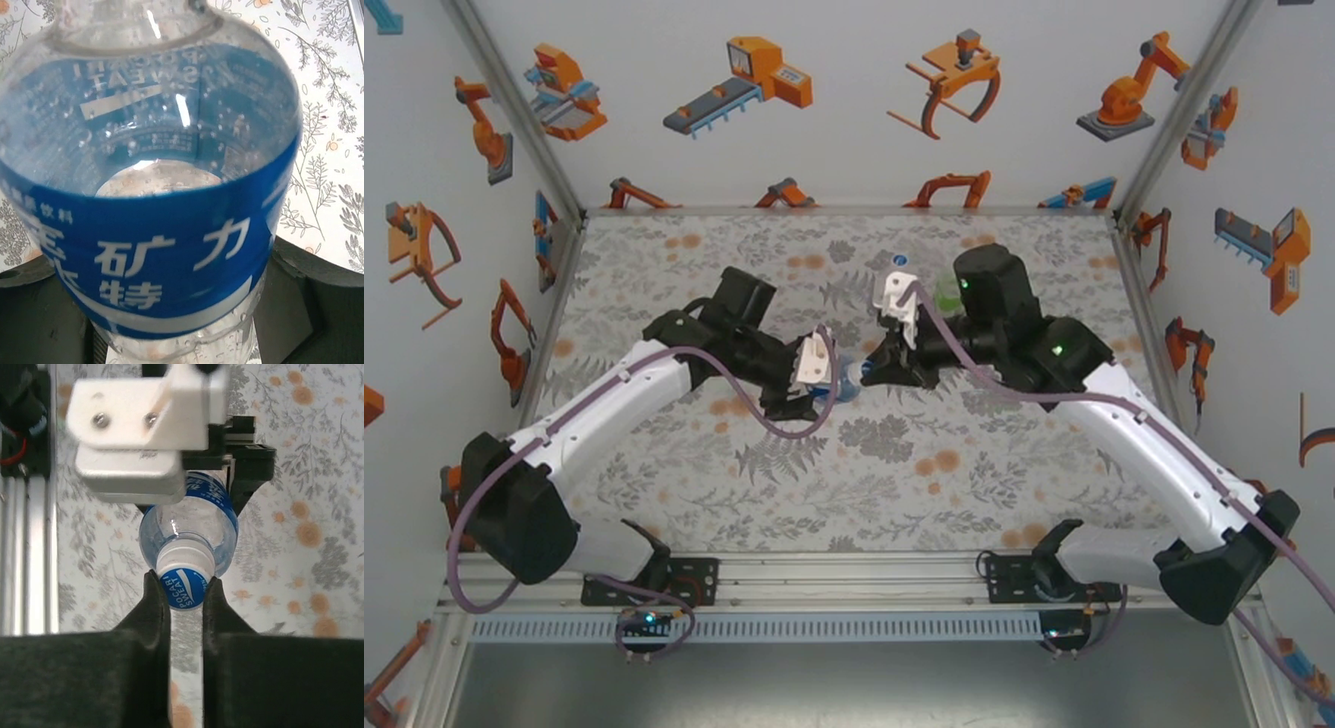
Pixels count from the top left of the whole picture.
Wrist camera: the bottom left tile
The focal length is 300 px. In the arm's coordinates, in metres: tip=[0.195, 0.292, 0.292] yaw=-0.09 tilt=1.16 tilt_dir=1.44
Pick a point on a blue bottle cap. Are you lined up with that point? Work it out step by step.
Blue bottle cap: pixel (185, 590)
Spot straight below the gripper: (176, 615)
Offset right in the image ≈ -0.003 m
Offset up in the image ≈ -0.007 m (measured parallel to the ground, though from here the point appears above the landing spot)
Image right, in the arm's axes = (cos(yaw), sin(yaw)) = (cos(-0.09), sin(-0.09)) = (0.996, -0.090)
Image up, in the arm's axes = (-sin(yaw), cos(yaw)) = (0.090, 0.996)
Move = offset right * image right + offset up * image up = -0.003 * (0.996, -0.090) + (-0.007) * (0.090, 0.996) = (-0.004, -0.007) m
New position = tip + move = (0.195, 0.292) + (-0.004, -0.007) = (0.191, 0.285) m
Length of the move = sqrt((-0.004)^2 + (-0.007)^2) = 0.008 m
Lined up (within 0.02 m)? 0.008 < 0.02, so yes
